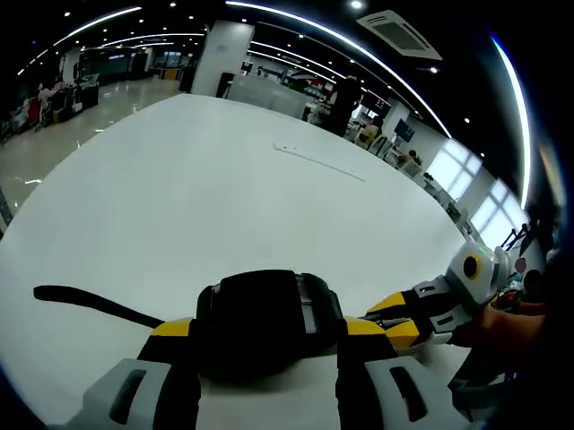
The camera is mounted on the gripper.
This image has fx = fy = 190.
- Give me the range from the camera to the surface at <427, 253>.
1) 0.186 metres
2) 0.379 metres
- 2) 0.379 metres
- Give me the range from the camera to the case at <267, 319>.
1) 0.070 metres
2) 0.110 metres
- 1) 0.070 metres
- Give me the range from the camera to the surface at <280, 170>.
1) 0.625 metres
2) 0.212 metres
3) 1.074 metres
4) 0.364 metres
- 4) 0.364 metres
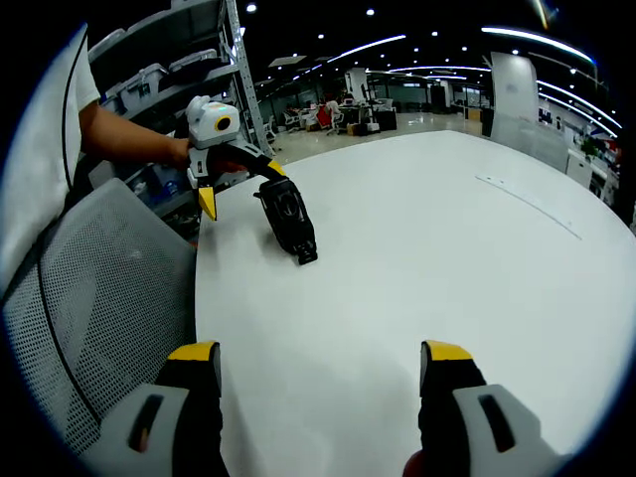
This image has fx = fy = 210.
- Give me the range from the camera to the tape measure at <289, 222>.
1) 0.243 metres
2) 0.131 metres
- 1) 0.243 metres
- Give me the range from the camera to the surface at <246, 318>.
1) 0.201 metres
2) 0.733 metres
3) 1.402 metres
4) 0.384 metres
- 1) 0.201 metres
- Give me the range from the camera to the surface at <477, 108>.
1) 3.726 metres
2) 2.347 metres
- 1) 3.726 metres
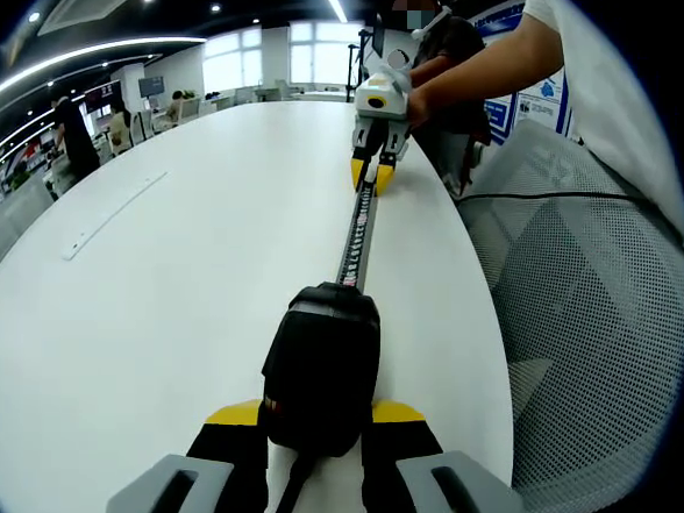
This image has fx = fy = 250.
- Give me the range from the camera to the surface at <353, 244>.
1) 0.256 metres
2) 0.442 metres
- 1) 0.256 metres
- Give me the range from the camera to the surface at <214, 375>.
1) 0.316 metres
2) 0.145 metres
- 2) 0.145 metres
- Give me the range from the camera to the surface at <235, 108>.
1) 0.605 metres
2) 1.264 metres
- 2) 1.264 metres
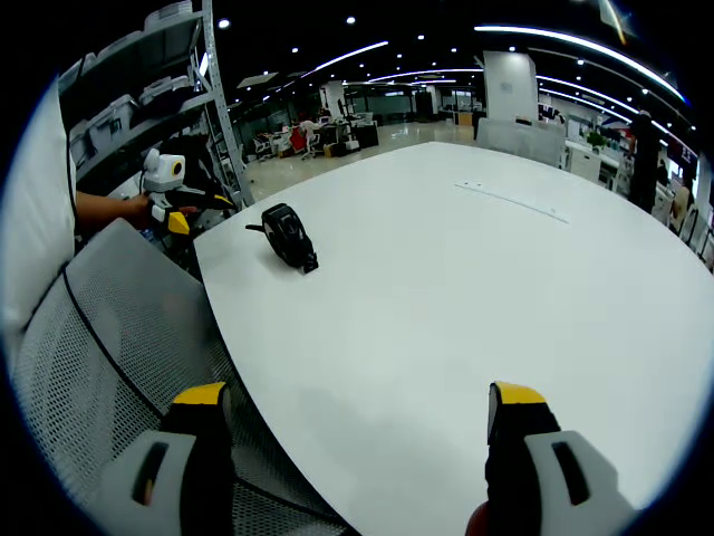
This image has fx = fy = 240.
- Give me the range from the camera to the surface at <398, 458>.
1) 0.094 metres
2) 0.063 metres
3) 0.042 metres
4) 0.141 metres
- 4) 0.141 metres
- Give me the range from the camera to the surface at <418, 334>.
1) 0.441 metres
2) 0.230 metres
- 2) 0.230 metres
- Give me the range from the camera to the surface at <446, 285>.
1) 0.276 metres
2) 0.129 metres
- 1) 0.276 metres
